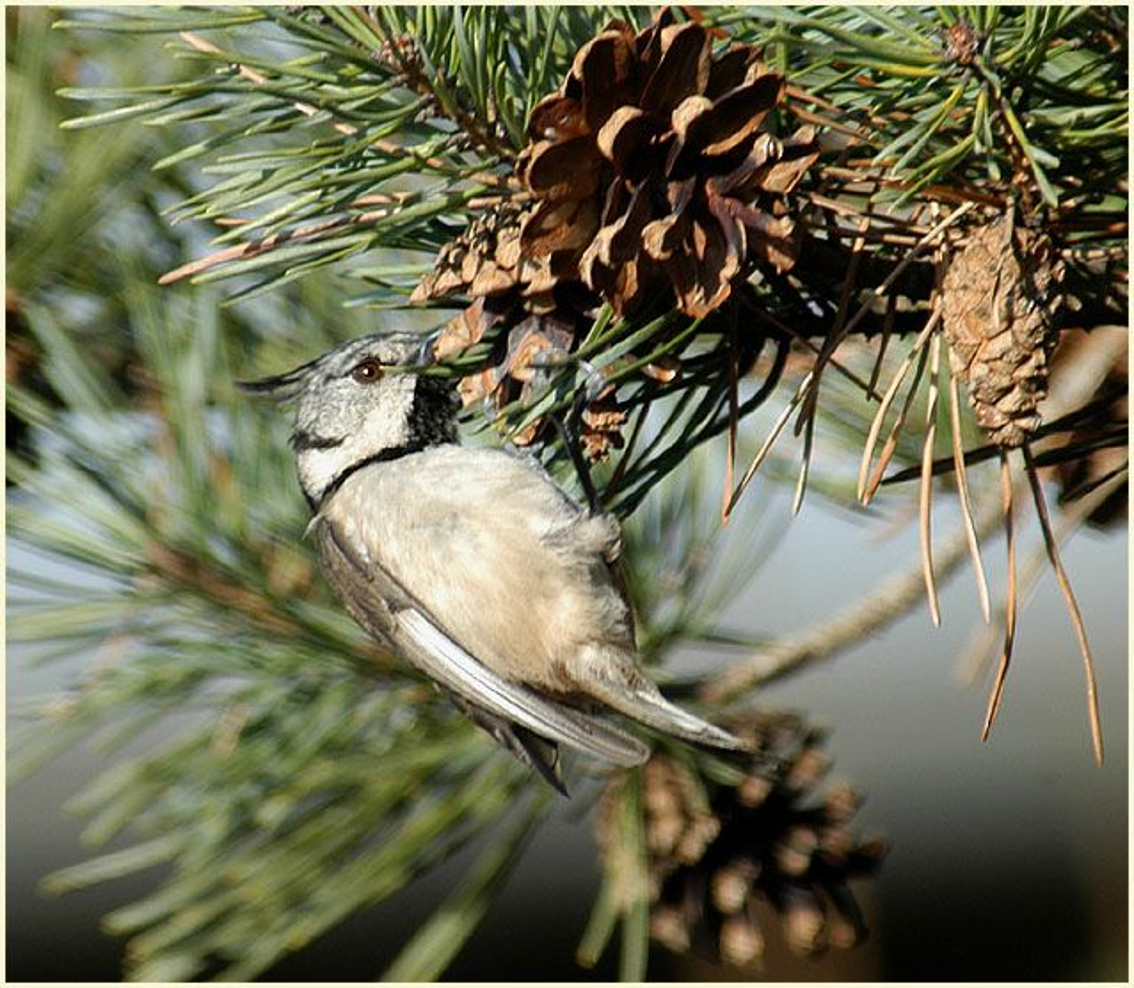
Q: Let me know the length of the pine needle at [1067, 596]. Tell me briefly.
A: Around 4.4cm long.
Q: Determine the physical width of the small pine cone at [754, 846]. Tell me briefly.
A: Roughly 4.2cm.
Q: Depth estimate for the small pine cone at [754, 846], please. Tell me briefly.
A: Depth: 41.5cm.
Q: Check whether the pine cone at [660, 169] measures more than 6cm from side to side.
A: No.
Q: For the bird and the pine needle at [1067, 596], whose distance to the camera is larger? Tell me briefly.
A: That would be the bird.
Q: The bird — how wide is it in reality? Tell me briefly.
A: 4.2cm, roughly.
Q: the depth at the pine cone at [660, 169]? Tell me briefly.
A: Its depth is about 29.8cm.
